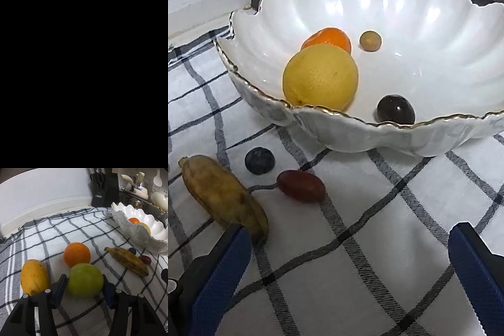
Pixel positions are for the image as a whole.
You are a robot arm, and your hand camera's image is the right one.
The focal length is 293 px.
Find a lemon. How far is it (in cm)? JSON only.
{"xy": [320, 76], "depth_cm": 19.1}
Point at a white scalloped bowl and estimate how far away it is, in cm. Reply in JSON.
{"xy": [392, 84], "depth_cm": 26.4}
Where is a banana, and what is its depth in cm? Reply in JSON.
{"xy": [223, 192], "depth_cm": 16.1}
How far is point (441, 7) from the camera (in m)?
0.309
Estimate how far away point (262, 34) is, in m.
0.269
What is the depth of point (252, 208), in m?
0.157
